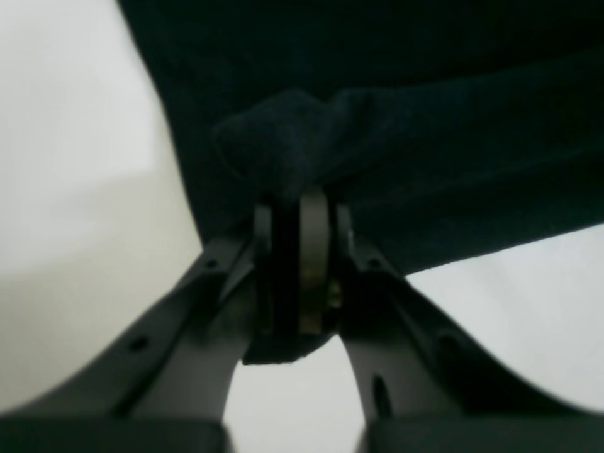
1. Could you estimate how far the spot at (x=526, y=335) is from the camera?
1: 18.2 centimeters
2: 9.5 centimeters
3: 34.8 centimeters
1
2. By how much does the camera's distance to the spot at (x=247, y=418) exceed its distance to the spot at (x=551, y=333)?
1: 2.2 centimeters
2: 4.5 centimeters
2
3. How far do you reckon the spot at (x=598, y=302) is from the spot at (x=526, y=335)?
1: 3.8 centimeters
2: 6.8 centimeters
1
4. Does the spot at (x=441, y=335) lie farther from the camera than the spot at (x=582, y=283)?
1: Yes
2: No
2
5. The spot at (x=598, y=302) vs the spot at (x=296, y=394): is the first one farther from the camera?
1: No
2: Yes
1
